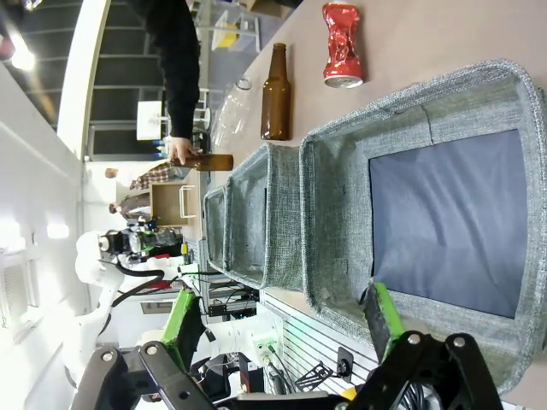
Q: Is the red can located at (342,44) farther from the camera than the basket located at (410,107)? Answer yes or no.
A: Yes
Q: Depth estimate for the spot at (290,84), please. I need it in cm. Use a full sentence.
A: From the lens, the spot at (290,84) is about 57.5 cm away.
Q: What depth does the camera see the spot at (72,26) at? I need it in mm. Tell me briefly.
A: The depth of the spot at (72,26) is 4035 mm.
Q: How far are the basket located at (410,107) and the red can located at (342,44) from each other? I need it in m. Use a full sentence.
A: The Euclidean distance from the basket located at (410,107) to the red can located at (342,44) measures 0.180 m.
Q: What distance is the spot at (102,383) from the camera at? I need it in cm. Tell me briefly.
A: The spot at (102,383) is at a depth of 7.5 cm.
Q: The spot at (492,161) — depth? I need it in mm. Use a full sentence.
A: Measured from the camera, the spot at (492,161) is 219 mm away.
